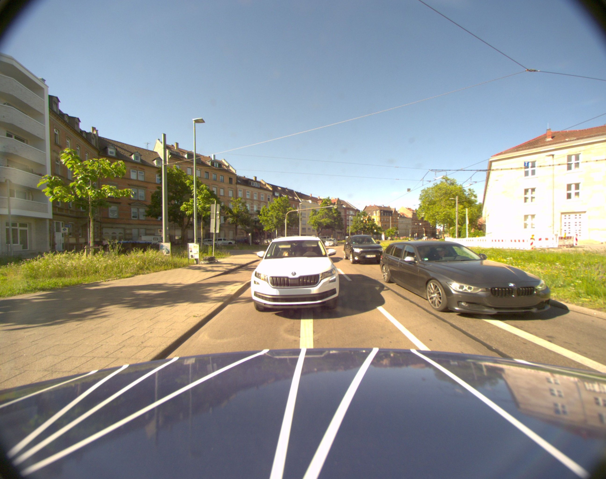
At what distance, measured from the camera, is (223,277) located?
32.8 ft

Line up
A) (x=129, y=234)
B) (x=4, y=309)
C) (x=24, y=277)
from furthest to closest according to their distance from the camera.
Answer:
(x=129, y=234)
(x=24, y=277)
(x=4, y=309)

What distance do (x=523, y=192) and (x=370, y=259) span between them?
32077 mm

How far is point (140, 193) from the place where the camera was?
132ft

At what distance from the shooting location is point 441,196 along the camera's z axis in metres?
56.5

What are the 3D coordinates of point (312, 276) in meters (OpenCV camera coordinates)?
(0.16, 0.68, 4.20)

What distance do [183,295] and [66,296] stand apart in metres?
2.93

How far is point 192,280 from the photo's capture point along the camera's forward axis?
27.9 ft

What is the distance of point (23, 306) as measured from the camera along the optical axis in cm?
500

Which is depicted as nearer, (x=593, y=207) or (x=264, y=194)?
(x=593, y=207)

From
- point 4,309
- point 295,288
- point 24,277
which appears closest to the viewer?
point 295,288

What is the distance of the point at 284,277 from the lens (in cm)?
409

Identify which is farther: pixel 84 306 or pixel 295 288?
pixel 84 306

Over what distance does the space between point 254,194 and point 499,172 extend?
2052 inches

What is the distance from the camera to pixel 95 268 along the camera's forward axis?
842cm

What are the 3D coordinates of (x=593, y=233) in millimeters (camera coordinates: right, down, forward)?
(34114, -1018, 25116)

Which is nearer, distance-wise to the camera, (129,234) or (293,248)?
(293,248)

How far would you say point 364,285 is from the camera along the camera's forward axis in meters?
7.36

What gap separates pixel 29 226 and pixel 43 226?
922mm

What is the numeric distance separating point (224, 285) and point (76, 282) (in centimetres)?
501

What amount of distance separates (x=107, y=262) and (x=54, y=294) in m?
3.61

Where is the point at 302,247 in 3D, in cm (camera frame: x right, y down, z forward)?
(-5, 14, 564)

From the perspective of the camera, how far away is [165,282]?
797cm
